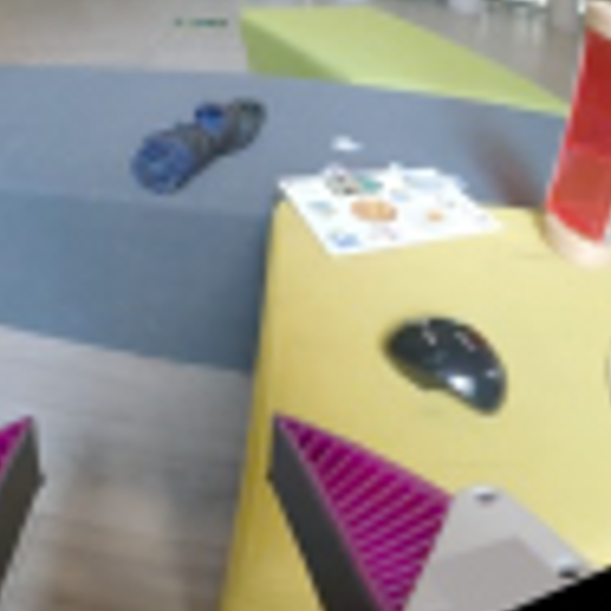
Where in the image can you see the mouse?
(x=451, y=367)
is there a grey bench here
Yes.
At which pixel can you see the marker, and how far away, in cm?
I can't answer that: there isn't a marker in the photo.
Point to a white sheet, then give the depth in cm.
(x=406, y=211), 59.6 centimetres
